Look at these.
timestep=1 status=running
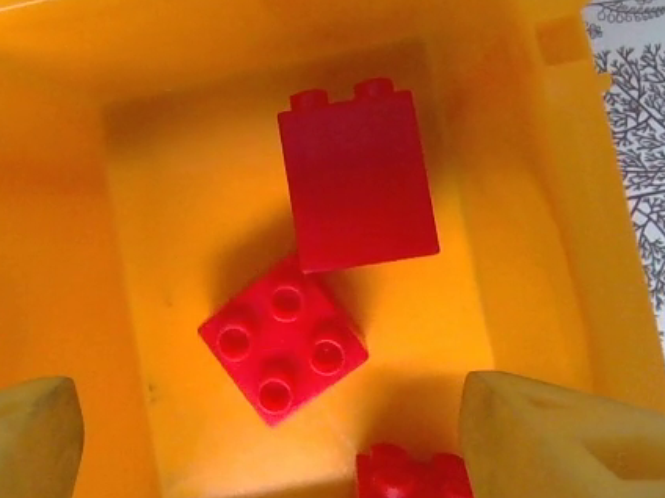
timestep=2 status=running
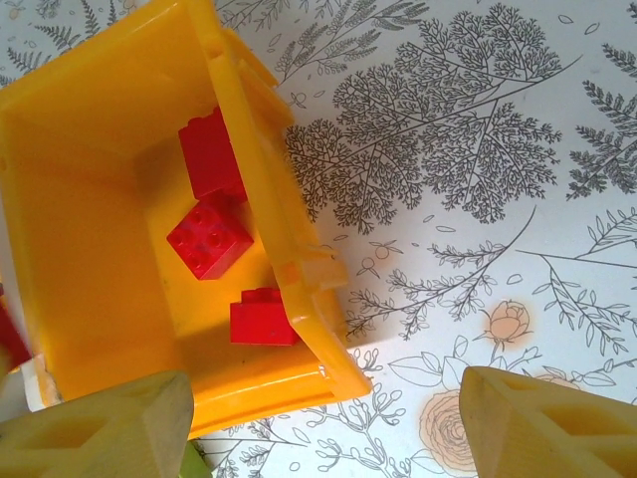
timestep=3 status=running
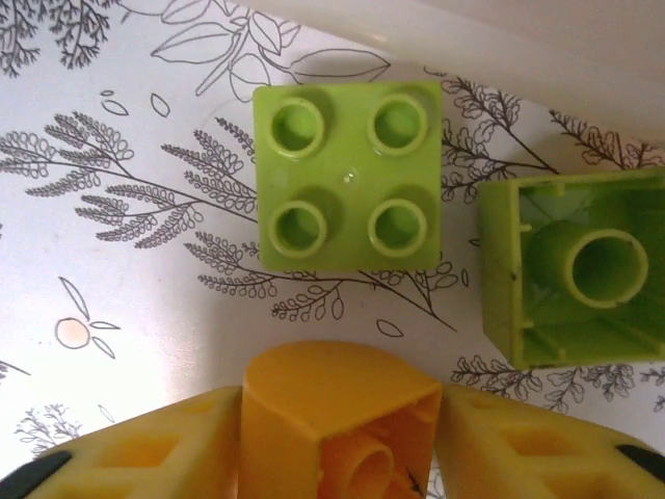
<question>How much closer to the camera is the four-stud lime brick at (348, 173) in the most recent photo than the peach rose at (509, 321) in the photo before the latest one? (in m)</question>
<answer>0.114</answer>
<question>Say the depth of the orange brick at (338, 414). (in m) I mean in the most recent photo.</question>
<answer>0.064</answer>
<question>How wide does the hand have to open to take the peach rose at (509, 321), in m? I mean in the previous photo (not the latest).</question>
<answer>0.017</answer>
